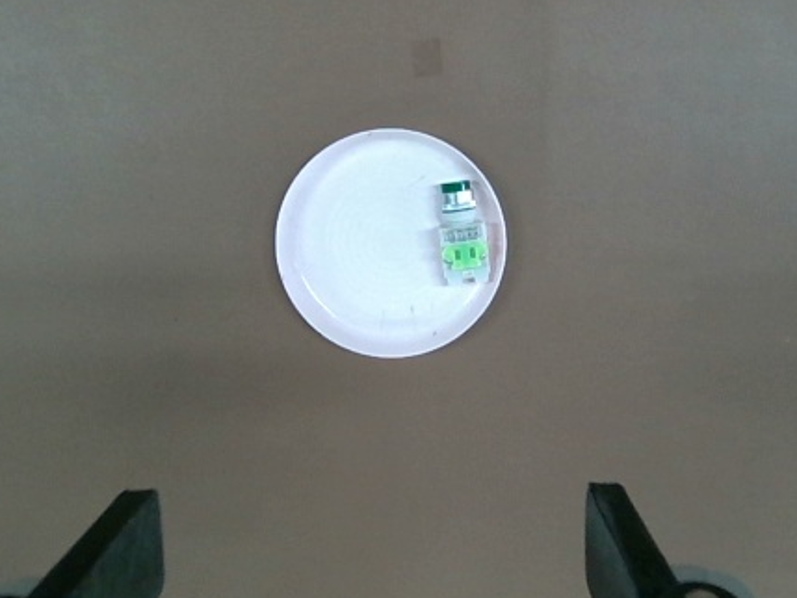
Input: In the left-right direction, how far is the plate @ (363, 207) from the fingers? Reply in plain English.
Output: Compared with the fingertips, the plate sits off to the side by 4.0 cm to the left.
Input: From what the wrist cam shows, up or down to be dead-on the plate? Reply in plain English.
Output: To aim directly at the plate, the end effector must shift, in its own camera frame, up.
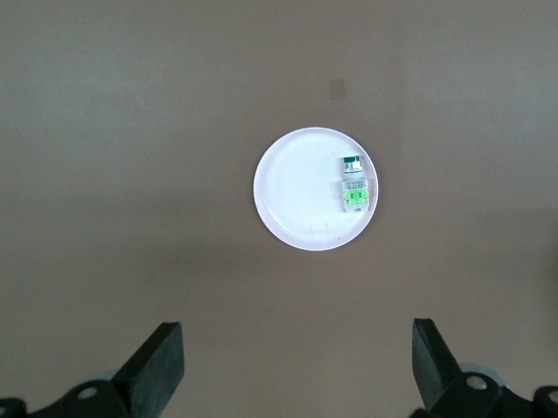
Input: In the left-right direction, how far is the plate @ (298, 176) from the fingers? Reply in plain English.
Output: Compared with the fingertips, the plate sits off to the side by 3.1 cm to the left.
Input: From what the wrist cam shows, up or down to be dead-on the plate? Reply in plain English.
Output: To aim directly at the plate, the end effector must shift, in its own camera frame, up.
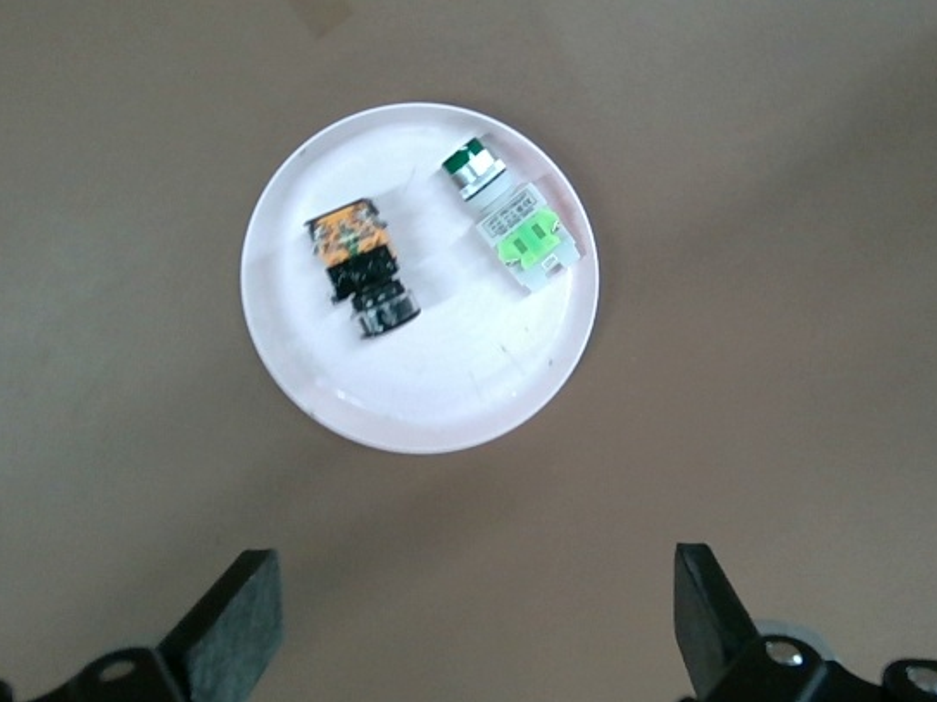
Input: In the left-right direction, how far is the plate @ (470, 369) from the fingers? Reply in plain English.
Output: Compared with the fingertips, the plate sits off to the side by 2.0 cm to the left.
